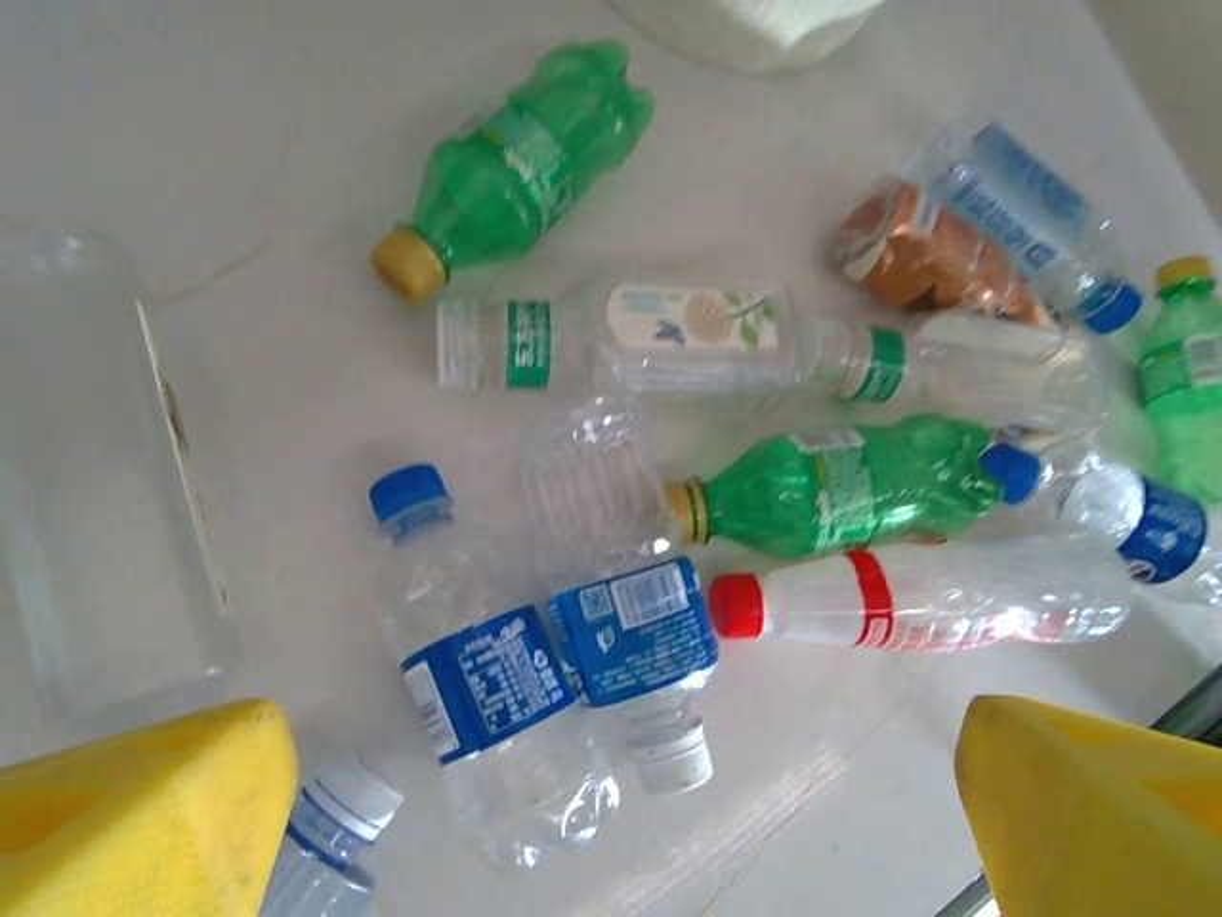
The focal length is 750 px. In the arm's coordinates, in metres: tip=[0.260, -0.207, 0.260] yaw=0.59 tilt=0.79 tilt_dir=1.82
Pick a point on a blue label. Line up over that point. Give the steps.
Blue label: pixel (485, 682)
Going straight down, the gripper lands at: (456, 700)
Error right in the picture ~ 0.010 m
Error up in the picture ~ 0.006 m
Picture right, in the arm's axes = (cos(yaw), sin(yaw)) = (cos(0.59), sin(0.59)) = (0.831, 0.556)
Picture up, in the arm's axes = (-sin(yaw), cos(yaw)) = (-0.556, 0.831)
Move = error right * picture right + error up * picture up = 0.010 * (0.831, 0.556) + 0.006 * (-0.556, 0.831) = (0.005, 0.011) m
New position = tip + move = (0.260, -0.207) + (0.005, 0.011) = (0.265, -0.196) m
Length of the move = sqrt(0.005**2 + 0.011**2) = 0.012 m
Lined up to begin with (within 0.02 m)? 0.012 < 0.02, so yes
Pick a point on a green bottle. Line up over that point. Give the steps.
Green bottle: pixel (499, 182)
Going straight down, the gripper lands at: (456, 700)
Error right in the picture ~ 0.007 m
Error up in the picture ~ 0.210 m
Picture right, in the arm's axes = (cos(yaw), sin(yaw)) = (cos(0.59), sin(0.59)) = (0.831, 0.556)
Picture up, in the arm's axes = (-sin(yaw), cos(yaw)) = (-0.556, 0.831)
Move = error right * picture right + error up * picture up = 0.007 * (0.831, 0.556) + 0.210 * (-0.556, 0.831) = (-0.111, 0.178) m
New position = tip + move = (0.260, -0.207) + (-0.111, 0.178) = (0.149, -0.029) m
Length of the move = sqrt((-0.111)**2 + 0.178**2) = 0.210 m
Lined up to begin with (within 0.02 m)? 0.210 >= 0.02, so no
